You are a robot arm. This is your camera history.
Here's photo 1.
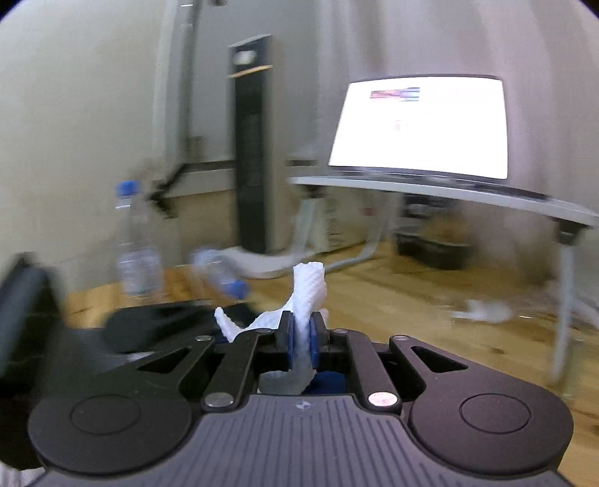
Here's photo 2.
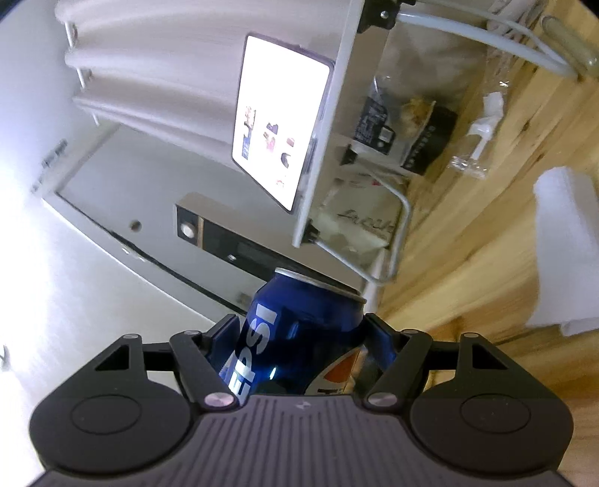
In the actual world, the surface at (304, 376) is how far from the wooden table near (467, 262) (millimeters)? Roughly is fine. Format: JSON {"value_mm": 247}
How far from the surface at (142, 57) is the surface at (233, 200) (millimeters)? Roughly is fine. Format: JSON {"value_mm": 652}
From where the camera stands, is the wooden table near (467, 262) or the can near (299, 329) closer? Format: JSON {"value": "can"}
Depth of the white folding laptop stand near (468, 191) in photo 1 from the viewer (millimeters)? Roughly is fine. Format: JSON {"value_mm": 246}
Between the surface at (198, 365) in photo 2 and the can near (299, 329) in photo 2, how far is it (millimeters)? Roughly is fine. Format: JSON {"value_mm": 47}
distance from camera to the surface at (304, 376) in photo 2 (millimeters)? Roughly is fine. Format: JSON {"value_mm": 108}
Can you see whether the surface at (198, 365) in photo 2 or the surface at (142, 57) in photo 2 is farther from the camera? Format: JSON {"value": "surface at (142, 57) in photo 2"}
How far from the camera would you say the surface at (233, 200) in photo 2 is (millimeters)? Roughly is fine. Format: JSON {"value_mm": 931}
